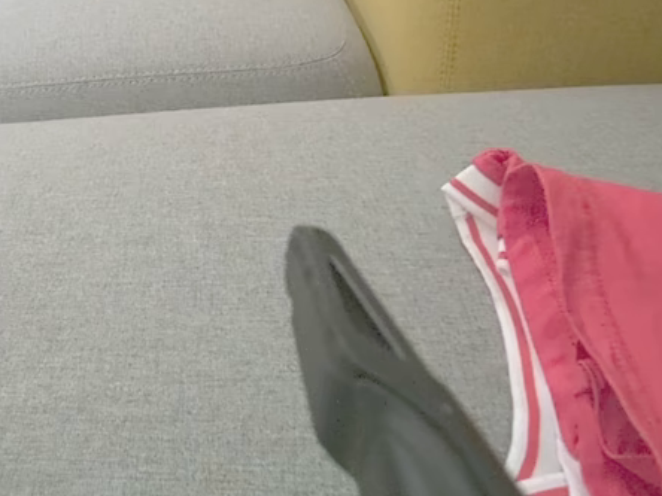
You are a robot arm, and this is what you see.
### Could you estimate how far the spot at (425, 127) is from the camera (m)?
0.458 meters.

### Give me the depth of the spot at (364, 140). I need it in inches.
17.3 inches.

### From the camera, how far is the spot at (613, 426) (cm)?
24.3 centimeters.

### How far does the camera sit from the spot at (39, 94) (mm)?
627 millimeters.

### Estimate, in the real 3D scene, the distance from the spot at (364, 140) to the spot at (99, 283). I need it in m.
0.191 meters.

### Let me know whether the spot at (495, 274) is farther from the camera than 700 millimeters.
No.

